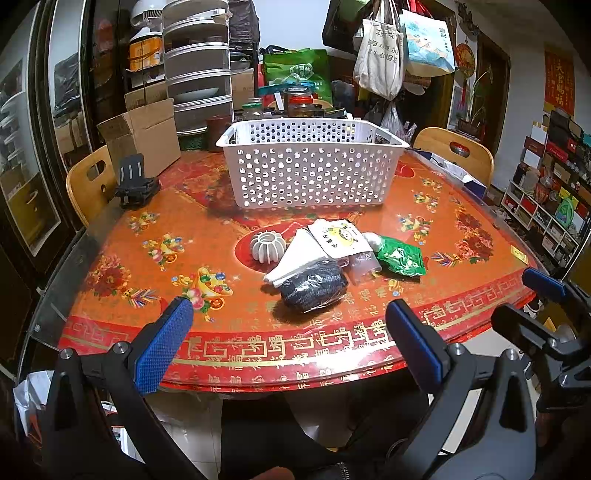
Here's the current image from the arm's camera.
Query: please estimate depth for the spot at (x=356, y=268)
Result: About 30.1 centimetres.
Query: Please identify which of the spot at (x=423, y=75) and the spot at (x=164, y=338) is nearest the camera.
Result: The spot at (x=164, y=338).
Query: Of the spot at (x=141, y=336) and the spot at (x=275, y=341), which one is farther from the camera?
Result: The spot at (x=275, y=341).
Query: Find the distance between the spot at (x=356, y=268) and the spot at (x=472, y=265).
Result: About 24.1 centimetres.
